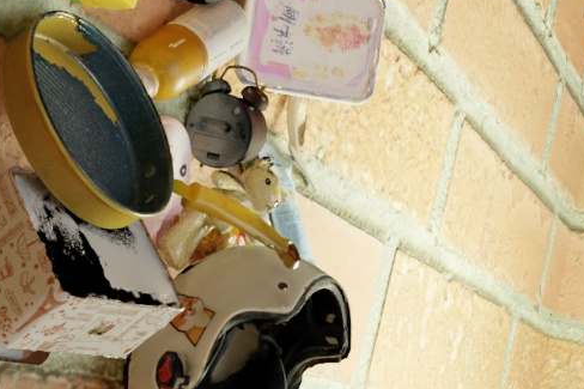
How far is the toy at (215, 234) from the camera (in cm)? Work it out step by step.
Edge pixels: (159, 242), (283, 189)
True span ≈ 14.3 cm
Span in the image = sqrt((283 - 159)^2 + (242 - 189)^2) = 135 px
Focal length ≈ 1100 px
Distance = focal length * true span / span in the image = 1100 * 14.3 / 135 = 116.5 cm
